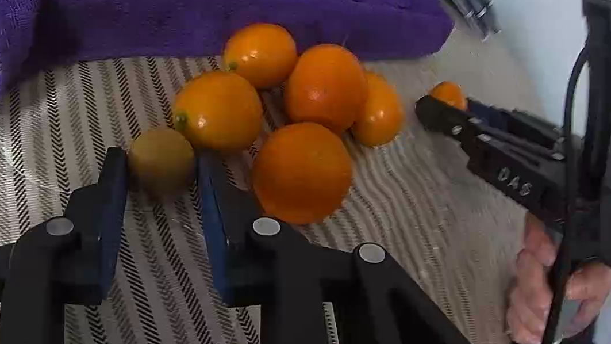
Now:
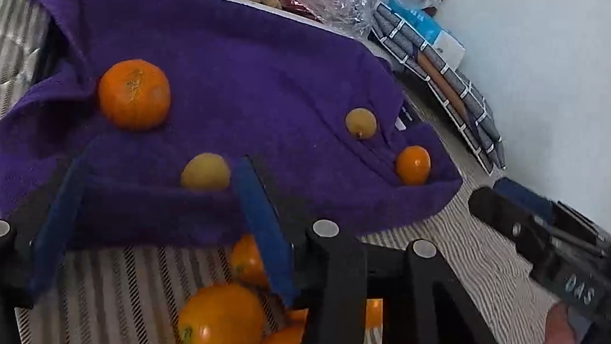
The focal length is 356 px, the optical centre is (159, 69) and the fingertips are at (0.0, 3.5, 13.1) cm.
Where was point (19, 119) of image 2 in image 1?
out of view
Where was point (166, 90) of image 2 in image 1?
out of view
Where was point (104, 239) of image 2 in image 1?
[90, 43]
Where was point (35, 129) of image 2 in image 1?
out of view
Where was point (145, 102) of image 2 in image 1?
out of view
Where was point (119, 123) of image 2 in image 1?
out of view
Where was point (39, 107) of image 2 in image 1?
out of view
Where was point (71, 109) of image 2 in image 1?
out of view
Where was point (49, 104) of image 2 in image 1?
out of view
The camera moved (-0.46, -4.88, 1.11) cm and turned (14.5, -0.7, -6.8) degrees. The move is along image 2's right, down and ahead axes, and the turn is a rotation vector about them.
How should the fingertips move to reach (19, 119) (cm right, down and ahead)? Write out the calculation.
Same point in image 1: out of view, so can't triangulate
Depth by eye ≈ 13.7 cm
Right of the camera ≈ -5.8 cm
Down from the camera ≈ 2.1 cm
From the fingertips = (right, down, depth) - fingertips = (-5.8, 2.1, 13.7) - (0.0, 3.5, 13.1) = (-5.8, -1.4, 0.6) cm
Is that point where the fingertips would close? no
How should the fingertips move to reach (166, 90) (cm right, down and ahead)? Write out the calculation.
Same point in image 1: out of view, so can't triangulate
Depth by eye ≈ 20.0 cm
Right of the camera = (x - centre x) × depth / focal length = (166 - 159) × 20.0 / 356 = 0.4 cm
Down from the camera = (y - centre y) × depth / focal length = (90 - 69) × 20.0 / 356 = 1.2 cm
From the fingertips = (right, down, depth) - fingertips = (0.4, 1.2, 20.0) - (0.0, 3.5, 13.1) = (0.4, -2.3, 6.9) cm
Is that point where the fingertips would close? no
